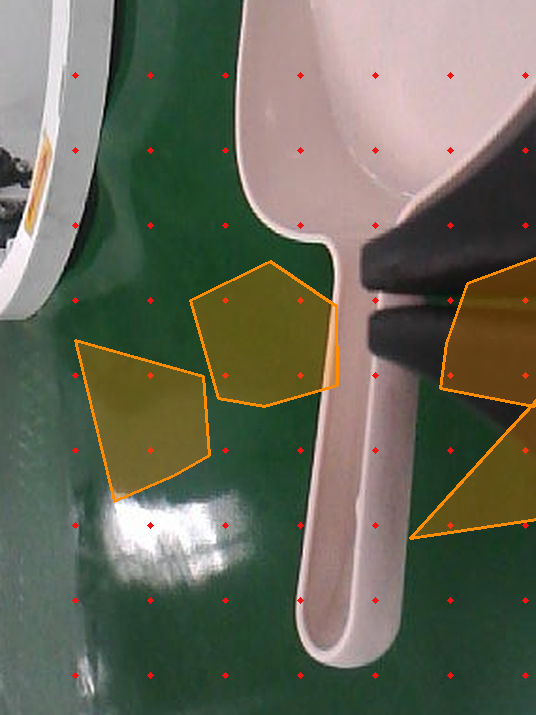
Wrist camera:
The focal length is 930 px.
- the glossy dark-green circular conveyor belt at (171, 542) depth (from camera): 59 cm
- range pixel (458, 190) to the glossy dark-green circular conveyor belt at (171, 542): 52 cm
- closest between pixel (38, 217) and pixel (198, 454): Pixel (198, 454)
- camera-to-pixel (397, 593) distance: 25 cm
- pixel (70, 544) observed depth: 77 cm
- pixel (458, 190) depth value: 9 cm
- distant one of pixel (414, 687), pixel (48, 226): Pixel (48, 226)
